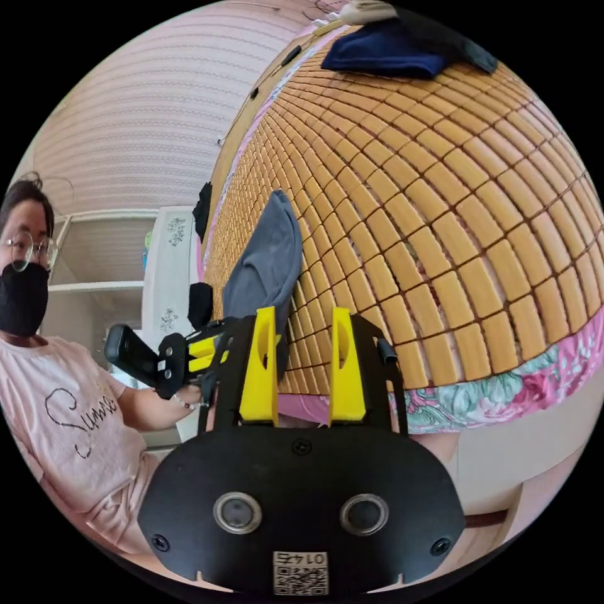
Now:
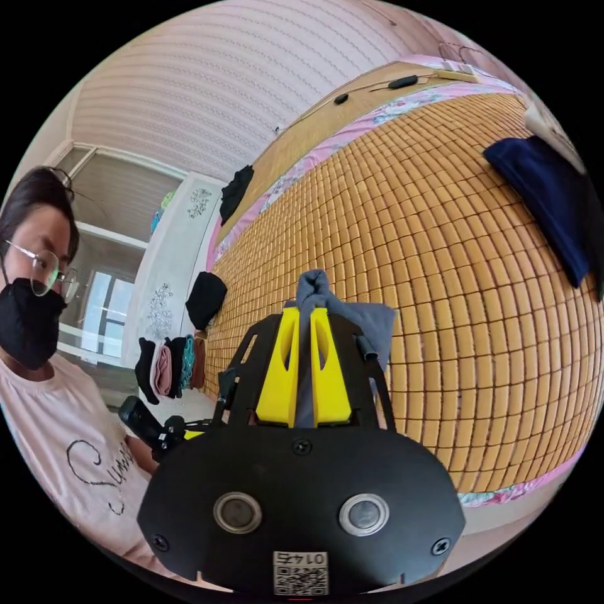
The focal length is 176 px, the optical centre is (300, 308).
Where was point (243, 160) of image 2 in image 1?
[201, 180]
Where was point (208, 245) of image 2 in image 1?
[196, 264]
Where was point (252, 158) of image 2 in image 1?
[208, 175]
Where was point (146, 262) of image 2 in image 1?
[147, 297]
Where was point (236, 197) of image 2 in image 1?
[204, 214]
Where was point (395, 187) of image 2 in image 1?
[279, 136]
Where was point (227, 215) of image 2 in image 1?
[202, 232]
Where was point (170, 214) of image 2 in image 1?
[154, 249]
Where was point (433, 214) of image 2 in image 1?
[300, 133]
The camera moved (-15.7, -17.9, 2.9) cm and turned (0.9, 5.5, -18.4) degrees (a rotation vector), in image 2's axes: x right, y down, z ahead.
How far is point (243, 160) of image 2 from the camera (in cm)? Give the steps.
In image 1: (201, 180)
Lens distortion: too large to triangulate
Estimated depth ≈ 148.6 cm
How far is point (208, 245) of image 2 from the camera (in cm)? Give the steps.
In image 1: (196, 264)
Lens distortion: too large to triangulate
Estimated depth ≈ 157.2 cm
